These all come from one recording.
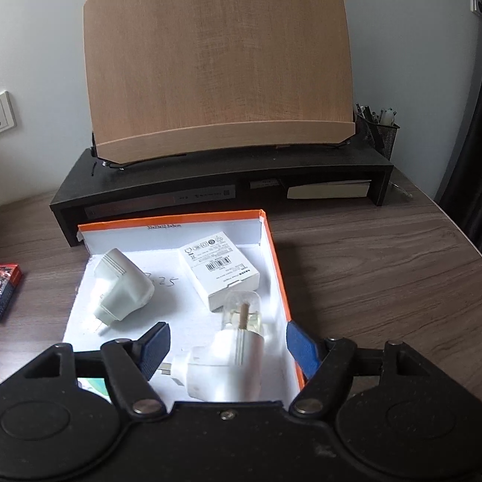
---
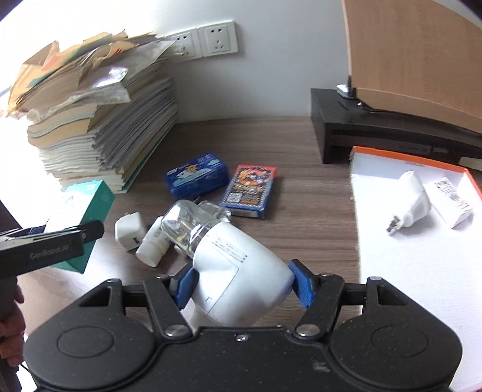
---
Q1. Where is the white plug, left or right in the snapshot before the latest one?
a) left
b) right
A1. a)

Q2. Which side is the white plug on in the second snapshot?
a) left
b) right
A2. b)

